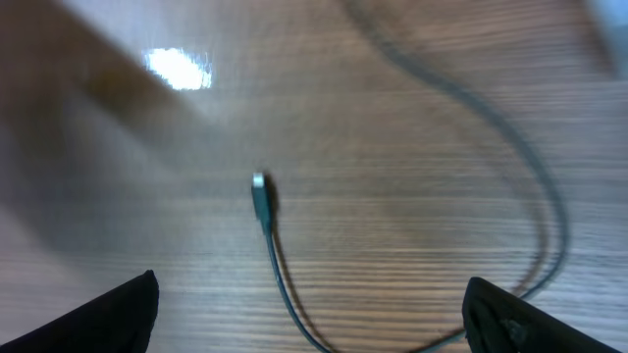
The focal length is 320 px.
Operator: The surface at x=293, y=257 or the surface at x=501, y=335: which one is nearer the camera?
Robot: surface at x=501, y=335
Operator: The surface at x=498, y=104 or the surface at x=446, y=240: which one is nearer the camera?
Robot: surface at x=498, y=104
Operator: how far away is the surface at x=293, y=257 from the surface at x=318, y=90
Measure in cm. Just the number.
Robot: 11.1
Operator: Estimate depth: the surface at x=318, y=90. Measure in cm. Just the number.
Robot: 18.3
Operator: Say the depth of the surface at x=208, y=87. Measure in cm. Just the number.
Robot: 19.1
